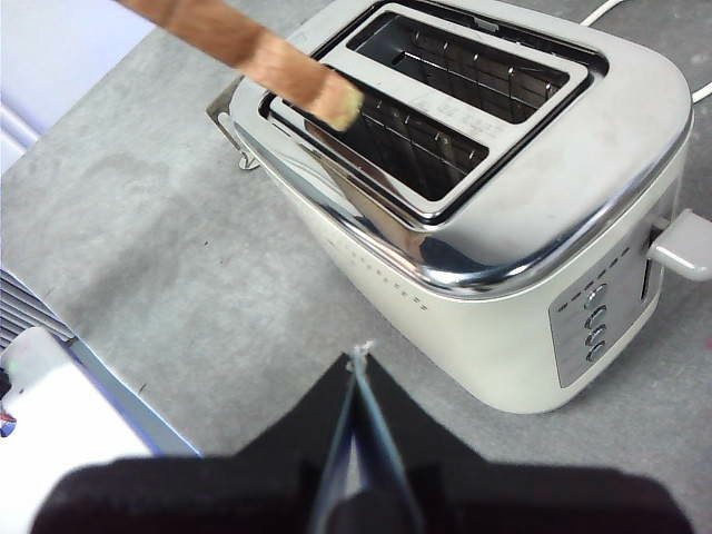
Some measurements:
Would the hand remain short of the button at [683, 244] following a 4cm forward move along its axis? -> Yep
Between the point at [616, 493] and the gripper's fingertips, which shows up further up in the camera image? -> The gripper's fingertips
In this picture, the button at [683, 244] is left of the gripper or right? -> right
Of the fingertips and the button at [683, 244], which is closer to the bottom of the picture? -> The fingertips
